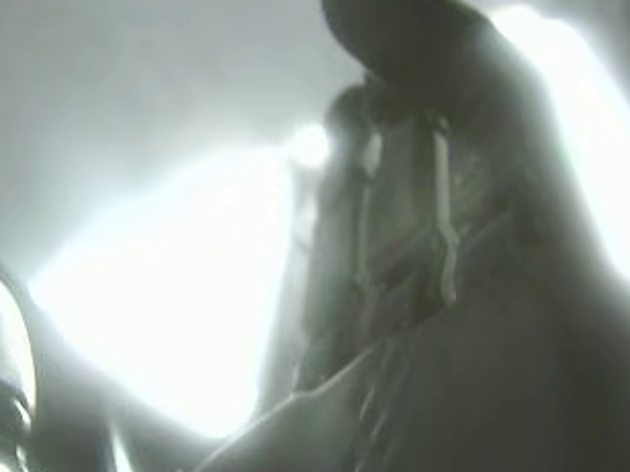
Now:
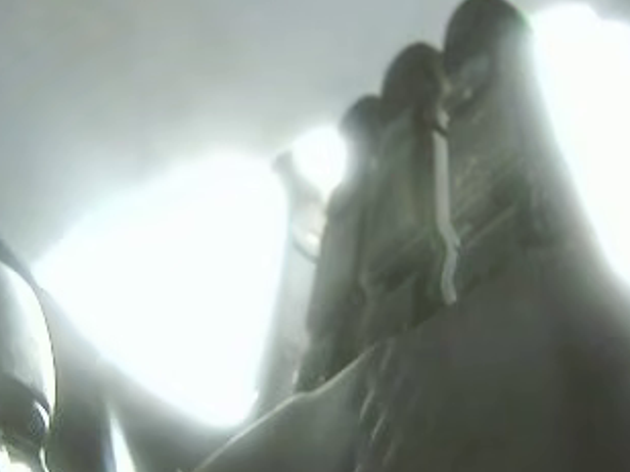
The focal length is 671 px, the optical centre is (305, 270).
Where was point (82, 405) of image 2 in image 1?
[82, 417]
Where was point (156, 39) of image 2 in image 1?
[135, 59]
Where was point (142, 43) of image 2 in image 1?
[122, 64]
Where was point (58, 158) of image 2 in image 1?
[49, 178]
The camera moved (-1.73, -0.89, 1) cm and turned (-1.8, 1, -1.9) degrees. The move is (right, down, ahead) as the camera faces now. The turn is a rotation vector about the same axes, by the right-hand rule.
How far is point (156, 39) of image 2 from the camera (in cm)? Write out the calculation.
Same point in image 1: (135, 59)
Lens distortion: small
Without the rotation = (135, 59) rotated by (1.8, -1, 1.9) degrees = (128, 29)
Parallax in x = 128 - 156 = -28 px
Pixels from centre = 128 - 305 = -177 px
Depth = (focal length · move right - pixels from centre · move ahead) / parallax = (671 · (-1.73) - (-177) · 1) / (-28) = (-1160.83 - (-177)) / (-28) = -983.83 / (-28) = 35.1 cm
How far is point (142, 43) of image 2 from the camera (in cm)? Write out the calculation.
Same point in image 1: (122, 64)
Lens distortion: small
Without the rotation = (122, 64) rotated by (1.8, -1, 1.9) degrees = (115, 33)
Parallax in x = 115 - 142 = -27 px
Pixels from centre = 115 - 305 = -190 px
Depth = (focal length · move right - pixels from centre · move ahead) / parallax = (671 · (-1.73) - (-190) · 1) / (-27) = (-1160.83 - (-190)) / (-27) = -970.83 / (-27) = 36.0 cm
